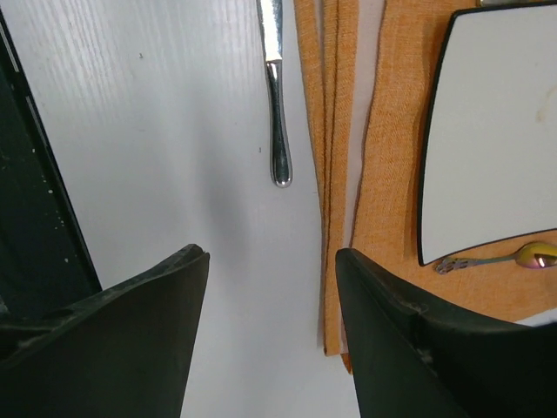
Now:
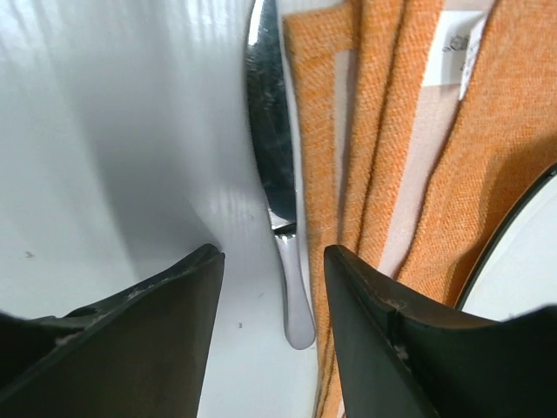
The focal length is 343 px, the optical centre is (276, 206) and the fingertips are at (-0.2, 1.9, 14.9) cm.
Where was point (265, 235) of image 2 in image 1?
[261, 64]
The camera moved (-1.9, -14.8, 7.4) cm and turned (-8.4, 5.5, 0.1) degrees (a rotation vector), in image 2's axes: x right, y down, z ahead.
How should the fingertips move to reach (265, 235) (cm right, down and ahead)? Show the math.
In image 1: (261, 64)
Lens distortion: small
With the camera's turn undone = (261, 64) rotated by (8.4, -5.5, -0.1) degrees = (225, -1)
Shift in y = -1 − 235 = -236 px
Pixels from centre = -1 − 206 = -207 px
Depth = (focal length × move down − pixels from centre × move ahead) ÷ shift = (343 × (-14.8) − (-207) × 7.4) ÷ (-236) = (-5076.4 − (-1531.8)) ÷ (-236) = -3544.6 ÷ (-236) = 15.0 cm
Right of the camera = (x − centre x) × depth ÷ focal length = (265 − 276) × 15.0 ÷ 343 = -0.5 cm
Down from the camera = (y − centre y) × depth ÷ focal length = (235 − 206) × 15.0 ÷ 343 = 1.3 cm
From the fingertips = (right, down, depth) − fingertips = (-0.5, 1.3, 15.0) − (-0.2, 1.9, 14.9) = (-0.3, -0.6, 0.1) cm
Would closing now pinch that exact spot? maybe
